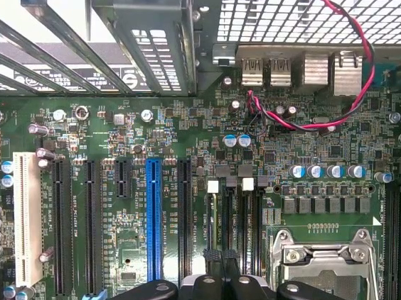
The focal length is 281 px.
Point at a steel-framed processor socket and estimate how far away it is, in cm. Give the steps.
Location: (327, 264)
Endpoints: (271, 271), (376, 269)
Apparent size = √((376 - 271)² + (271 - 269)²) = 105 px
Real size ≈ 7.2 cm
Distance = focal length × real size / apparent size = 281 × 7.2 / 105 = 19.3 cm
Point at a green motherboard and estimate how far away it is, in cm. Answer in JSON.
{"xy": [324, 139], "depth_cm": 19.3}
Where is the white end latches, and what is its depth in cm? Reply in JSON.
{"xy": [212, 186], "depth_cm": 17.4}
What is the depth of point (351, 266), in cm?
18.8
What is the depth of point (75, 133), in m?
0.19
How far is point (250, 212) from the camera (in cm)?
19.0
